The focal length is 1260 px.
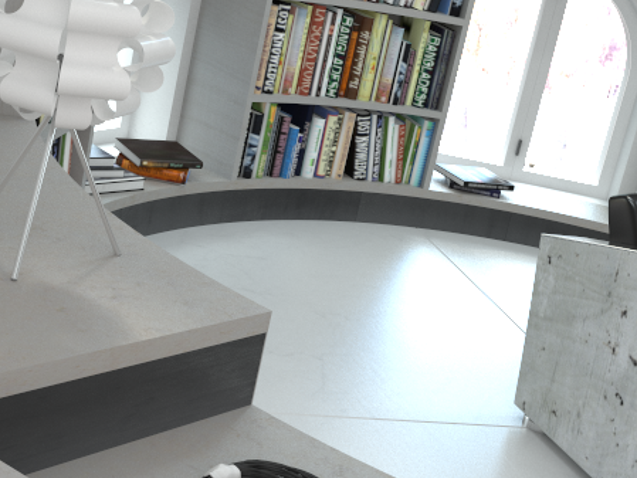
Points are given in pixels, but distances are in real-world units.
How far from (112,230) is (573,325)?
5.08 ft

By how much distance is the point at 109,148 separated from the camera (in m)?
4.85

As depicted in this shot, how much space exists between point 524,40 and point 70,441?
30.8 metres

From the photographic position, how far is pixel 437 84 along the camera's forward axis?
17.0 feet

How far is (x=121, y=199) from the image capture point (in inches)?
168

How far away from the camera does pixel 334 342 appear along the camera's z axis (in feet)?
12.8

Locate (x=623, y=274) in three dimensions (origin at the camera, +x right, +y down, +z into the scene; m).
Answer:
(0.79, 0.09, 3.22)

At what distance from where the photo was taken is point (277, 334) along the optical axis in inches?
153

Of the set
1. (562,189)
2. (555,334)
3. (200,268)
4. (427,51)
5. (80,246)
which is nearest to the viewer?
(80,246)

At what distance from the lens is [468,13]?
5070 millimetres

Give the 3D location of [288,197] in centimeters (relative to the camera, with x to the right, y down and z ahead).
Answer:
(-12, -16, 501)

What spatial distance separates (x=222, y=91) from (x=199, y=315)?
2.85 m

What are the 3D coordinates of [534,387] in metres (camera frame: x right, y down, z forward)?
(0.61, 0.42, 3.56)

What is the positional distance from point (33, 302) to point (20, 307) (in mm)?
29

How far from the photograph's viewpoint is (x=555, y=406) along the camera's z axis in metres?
3.46

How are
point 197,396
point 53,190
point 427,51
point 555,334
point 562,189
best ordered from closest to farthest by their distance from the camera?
point 197,396 → point 53,190 → point 555,334 → point 427,51 → point 562,189

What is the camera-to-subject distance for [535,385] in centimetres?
355

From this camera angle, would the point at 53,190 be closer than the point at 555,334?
Yes

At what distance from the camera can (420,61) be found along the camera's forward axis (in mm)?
5135

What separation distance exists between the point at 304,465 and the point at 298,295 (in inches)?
89.4

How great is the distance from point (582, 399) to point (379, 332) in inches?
35.3

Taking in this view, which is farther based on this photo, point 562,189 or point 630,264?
point 562,189

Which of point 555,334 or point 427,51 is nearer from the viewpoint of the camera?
point 555,334
